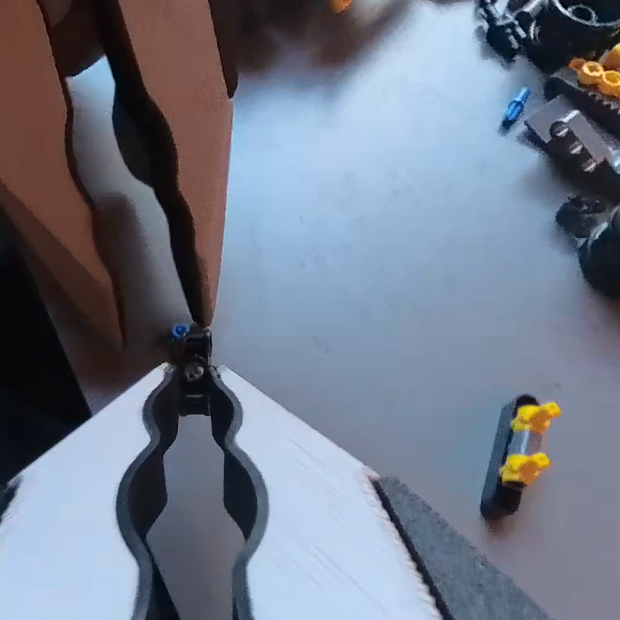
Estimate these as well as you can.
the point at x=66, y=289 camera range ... 0.16 m
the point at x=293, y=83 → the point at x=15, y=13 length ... 0.13 m
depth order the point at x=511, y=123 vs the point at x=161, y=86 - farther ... the point at x=511, y=123
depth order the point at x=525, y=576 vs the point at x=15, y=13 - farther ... the point at x=525, y=576
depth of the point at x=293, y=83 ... 0.26 m
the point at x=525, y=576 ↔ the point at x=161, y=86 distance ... 0.17 m
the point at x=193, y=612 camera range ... 0.14 m
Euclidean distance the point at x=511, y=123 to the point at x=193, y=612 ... 0.22 m
